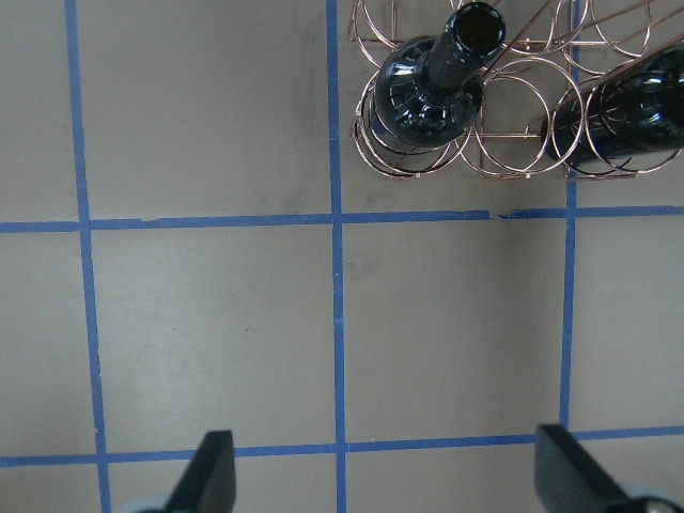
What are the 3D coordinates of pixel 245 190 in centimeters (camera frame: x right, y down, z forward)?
(-10.0, -6.1, 47.9)

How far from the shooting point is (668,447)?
531 millimetres

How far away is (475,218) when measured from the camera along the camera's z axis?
1.619ft

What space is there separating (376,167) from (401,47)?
0.133 meters

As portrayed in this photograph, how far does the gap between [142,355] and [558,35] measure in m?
0.513

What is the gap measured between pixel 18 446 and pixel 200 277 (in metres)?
0.255

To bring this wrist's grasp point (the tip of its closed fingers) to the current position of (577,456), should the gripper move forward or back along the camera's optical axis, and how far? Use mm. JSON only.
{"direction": "back", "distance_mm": 36}

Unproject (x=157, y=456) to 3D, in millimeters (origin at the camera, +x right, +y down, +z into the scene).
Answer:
(-195, 209, 505)

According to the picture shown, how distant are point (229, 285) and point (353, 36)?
0.878ft

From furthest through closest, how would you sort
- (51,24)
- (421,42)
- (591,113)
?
(51,24) → (591,113) → (421,42)

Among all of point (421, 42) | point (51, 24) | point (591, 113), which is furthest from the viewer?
point (51, 24)

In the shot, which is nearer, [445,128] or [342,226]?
[445,128]

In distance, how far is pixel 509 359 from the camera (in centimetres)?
51.1

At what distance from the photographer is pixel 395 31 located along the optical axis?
0.469 metres

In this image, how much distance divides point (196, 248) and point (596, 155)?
0.364m

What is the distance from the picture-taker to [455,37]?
0.751ft

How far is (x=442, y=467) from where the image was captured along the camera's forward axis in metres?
0.521

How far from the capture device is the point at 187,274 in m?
0.486

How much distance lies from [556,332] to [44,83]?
1.825ft

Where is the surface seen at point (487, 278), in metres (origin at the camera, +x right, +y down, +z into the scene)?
(0.141, 0.025, 0.501)

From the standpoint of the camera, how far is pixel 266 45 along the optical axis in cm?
46.5

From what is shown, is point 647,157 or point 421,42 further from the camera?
point 647,157

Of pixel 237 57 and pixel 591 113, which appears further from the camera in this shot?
pixel 237 57

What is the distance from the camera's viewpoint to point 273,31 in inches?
18.25

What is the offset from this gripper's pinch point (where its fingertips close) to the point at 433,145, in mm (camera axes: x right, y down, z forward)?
(47, -133, 174)

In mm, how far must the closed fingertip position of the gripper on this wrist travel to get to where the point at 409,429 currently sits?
379

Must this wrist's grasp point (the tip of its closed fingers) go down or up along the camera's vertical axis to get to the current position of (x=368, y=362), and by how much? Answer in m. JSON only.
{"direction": "down", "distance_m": 0.052}
